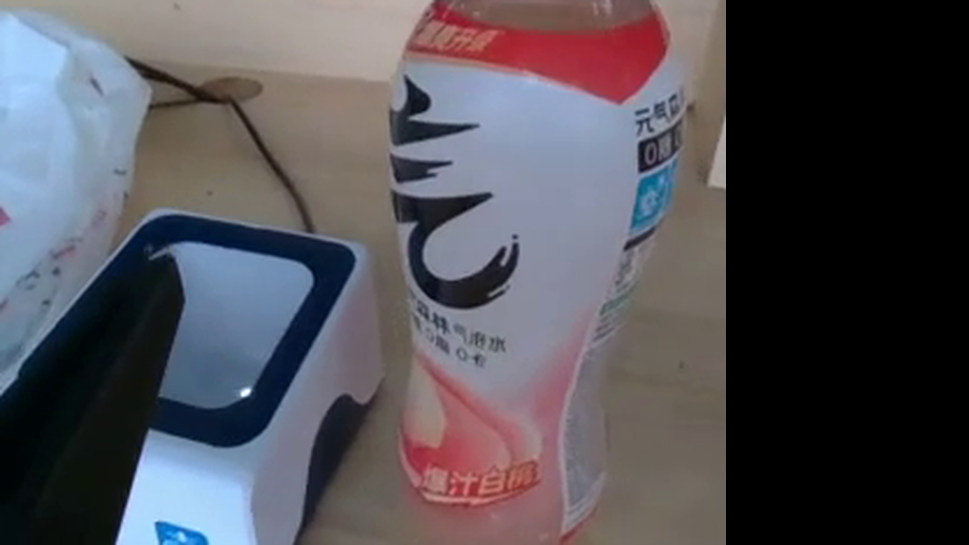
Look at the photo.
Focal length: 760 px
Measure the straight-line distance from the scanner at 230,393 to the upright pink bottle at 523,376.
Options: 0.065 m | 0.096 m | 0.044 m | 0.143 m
0.096 m
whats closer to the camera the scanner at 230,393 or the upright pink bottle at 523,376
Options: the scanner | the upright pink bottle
the upright pink bottle
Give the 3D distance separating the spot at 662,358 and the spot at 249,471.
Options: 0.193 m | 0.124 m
0.193 m
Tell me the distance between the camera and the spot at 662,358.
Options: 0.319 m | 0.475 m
0.319 m
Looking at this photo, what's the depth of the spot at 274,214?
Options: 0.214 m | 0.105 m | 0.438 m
0.438 m
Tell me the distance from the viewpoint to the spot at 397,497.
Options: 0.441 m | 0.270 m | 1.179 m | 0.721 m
0.270 m
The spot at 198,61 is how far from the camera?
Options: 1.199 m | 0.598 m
0.598 m
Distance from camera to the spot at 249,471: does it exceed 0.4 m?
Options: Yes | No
No
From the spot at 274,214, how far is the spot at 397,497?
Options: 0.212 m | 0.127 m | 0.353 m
0.212 m
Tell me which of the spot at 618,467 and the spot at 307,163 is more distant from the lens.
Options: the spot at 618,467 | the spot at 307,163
the spot at 307,163
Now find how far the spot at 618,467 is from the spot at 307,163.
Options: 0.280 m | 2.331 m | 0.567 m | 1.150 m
0.280 m
